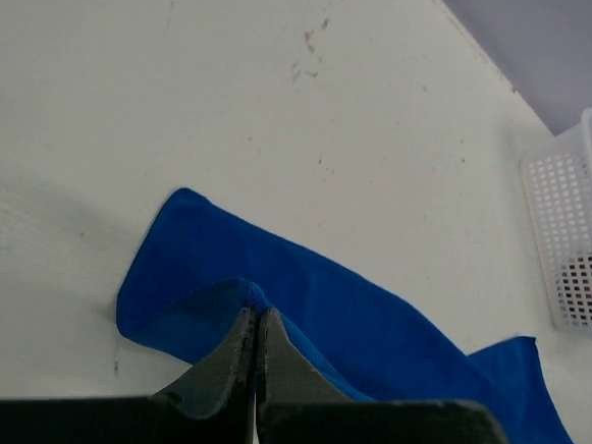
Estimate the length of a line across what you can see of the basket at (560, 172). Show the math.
Actual size ≈ 28.4 cm
Opposite edges: (561, 134), (561, 328)
Size in the image = 328 − 134 = 194 px
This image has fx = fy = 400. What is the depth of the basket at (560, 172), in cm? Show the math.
Depth = focal length × actual size / size in the image = 400 × 28.4 / 194 = 58.6 cm
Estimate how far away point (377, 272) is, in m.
0.411
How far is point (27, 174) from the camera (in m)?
0.251
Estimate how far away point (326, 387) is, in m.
0.076
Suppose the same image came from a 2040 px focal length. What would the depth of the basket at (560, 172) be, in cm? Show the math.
Depth = focal length × actual size / size in the image = 2040 × 28.4 / 194 = 298.6 cm
